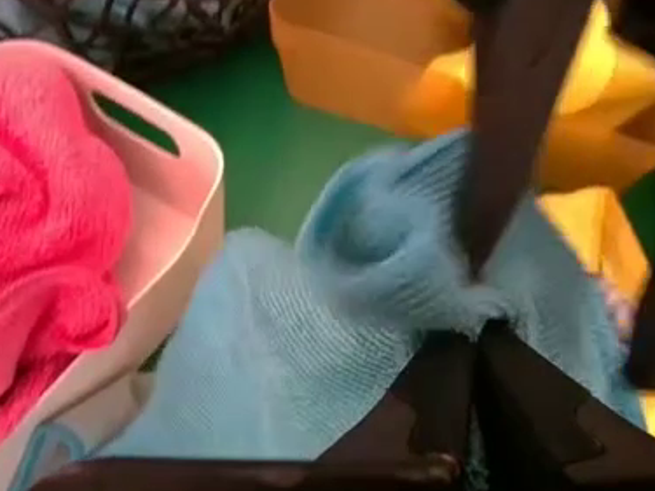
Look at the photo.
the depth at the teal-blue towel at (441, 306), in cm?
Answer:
approx. 9.5 cm
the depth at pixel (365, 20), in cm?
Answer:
approx. 43.2 cm
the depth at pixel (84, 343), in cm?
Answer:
approx. 22.6 cm
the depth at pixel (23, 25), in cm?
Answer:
approx. 29.0 cm
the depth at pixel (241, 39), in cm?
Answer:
approx. 41.8 cm
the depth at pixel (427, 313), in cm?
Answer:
approx. 9.6 cm
